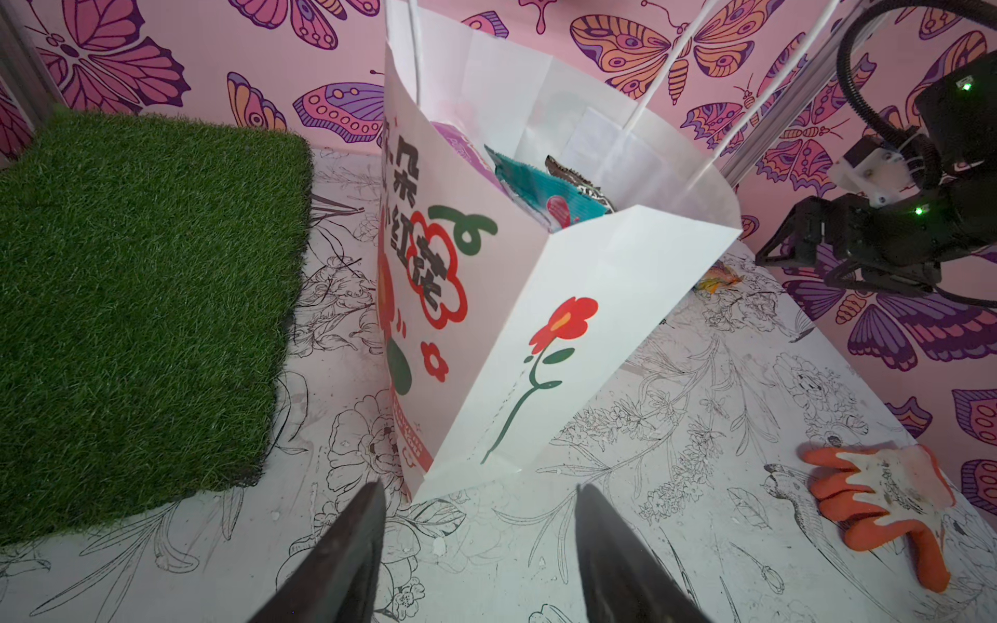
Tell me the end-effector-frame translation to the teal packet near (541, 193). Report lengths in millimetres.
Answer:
40 millimetres right / 45 millimetres up / 177 millimetres forward
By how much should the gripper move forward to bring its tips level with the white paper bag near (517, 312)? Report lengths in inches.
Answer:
2.1 inches
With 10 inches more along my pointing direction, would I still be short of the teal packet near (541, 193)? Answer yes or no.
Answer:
no
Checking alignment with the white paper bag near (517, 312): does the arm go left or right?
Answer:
right
